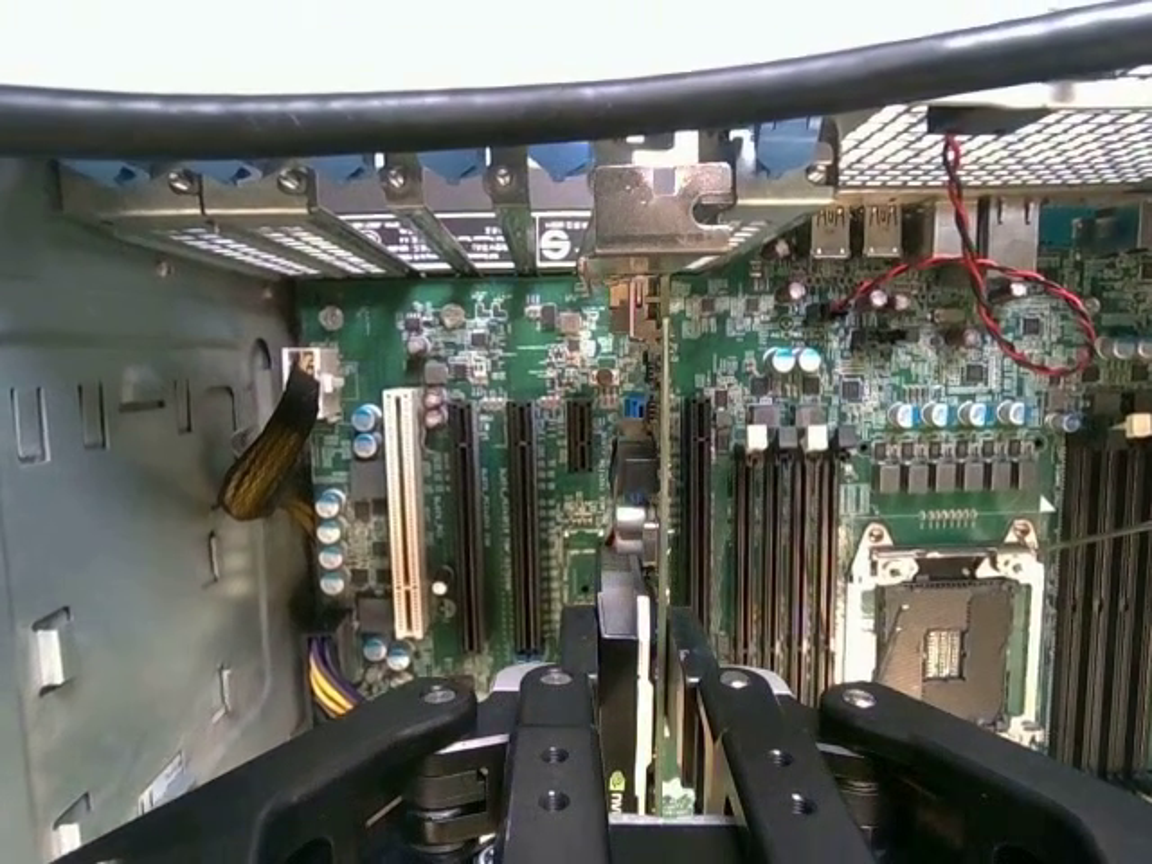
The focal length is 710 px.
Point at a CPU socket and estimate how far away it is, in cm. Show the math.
Position in the image: (944, 638)
Opposite edges: (843, 631), (1041, 633)
Apparent size = √((1041 - 843)² + (633 - 631)²) = 198 px
Physical size ≈ 7.8 cm
Depth = focal length × physical size / apparent size = 710 × 7.8 / 198 = 28.0 cm
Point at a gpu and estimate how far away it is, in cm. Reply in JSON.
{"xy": [625, 603], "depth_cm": 14.4}
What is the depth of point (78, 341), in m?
0.138
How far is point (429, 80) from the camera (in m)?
0.091
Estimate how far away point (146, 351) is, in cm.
16.2
